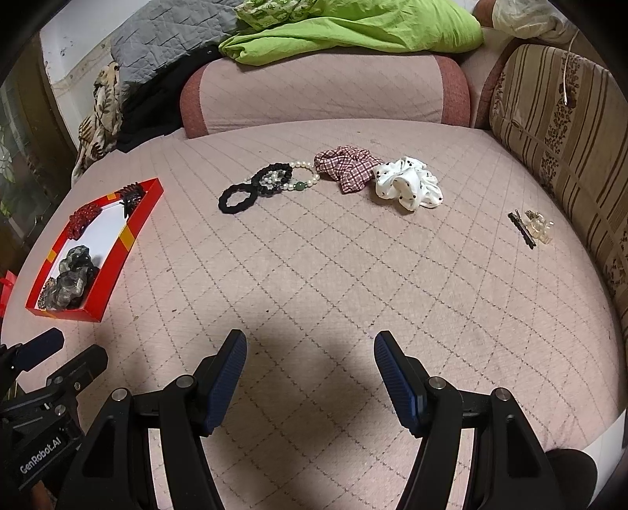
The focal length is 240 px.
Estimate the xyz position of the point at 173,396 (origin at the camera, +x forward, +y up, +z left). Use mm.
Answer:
(61, -41, 44)

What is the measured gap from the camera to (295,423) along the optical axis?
0.145 meters

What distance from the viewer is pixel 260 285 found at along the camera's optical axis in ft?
0.727

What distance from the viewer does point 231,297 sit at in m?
0.215

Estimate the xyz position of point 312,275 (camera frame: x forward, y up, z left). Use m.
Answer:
(0.222, -0.005, -0.002)

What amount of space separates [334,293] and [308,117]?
495 mm

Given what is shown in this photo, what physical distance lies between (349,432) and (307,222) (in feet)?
0.699

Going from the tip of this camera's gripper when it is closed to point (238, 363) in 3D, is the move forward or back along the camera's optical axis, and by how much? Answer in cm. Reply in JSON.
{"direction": "back", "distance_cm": 3.6}

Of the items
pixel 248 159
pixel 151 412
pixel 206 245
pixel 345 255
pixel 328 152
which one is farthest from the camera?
pixel 248 159

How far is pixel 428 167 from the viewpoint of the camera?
1.027 ft

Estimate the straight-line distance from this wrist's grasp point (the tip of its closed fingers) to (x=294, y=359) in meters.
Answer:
0.057

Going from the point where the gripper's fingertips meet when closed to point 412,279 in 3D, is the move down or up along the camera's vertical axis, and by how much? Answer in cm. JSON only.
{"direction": "up", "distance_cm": 2.9}

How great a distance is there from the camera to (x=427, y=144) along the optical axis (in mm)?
363

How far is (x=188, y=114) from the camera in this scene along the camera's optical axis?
50.1cm

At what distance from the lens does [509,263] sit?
199 millimetres

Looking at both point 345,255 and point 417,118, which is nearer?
point 345,255

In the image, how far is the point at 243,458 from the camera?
0.128m

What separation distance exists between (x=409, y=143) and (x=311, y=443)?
0.455 metres

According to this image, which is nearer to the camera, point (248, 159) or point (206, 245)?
point (206, 245)

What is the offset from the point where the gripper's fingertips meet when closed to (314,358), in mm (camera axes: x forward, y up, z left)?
(45, -30, -2)

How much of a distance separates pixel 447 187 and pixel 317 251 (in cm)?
21.4

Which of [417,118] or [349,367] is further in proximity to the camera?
[417,118]

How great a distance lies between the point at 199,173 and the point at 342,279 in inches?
12.92

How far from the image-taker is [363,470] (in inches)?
4.71

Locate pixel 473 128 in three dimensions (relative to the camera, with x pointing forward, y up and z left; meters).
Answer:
(0.460, 0.392, -0.449)

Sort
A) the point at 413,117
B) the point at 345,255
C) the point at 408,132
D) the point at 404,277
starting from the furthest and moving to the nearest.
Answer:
the point at 413,117, the point at 408,132, the point at 345,255, the point at 404,277
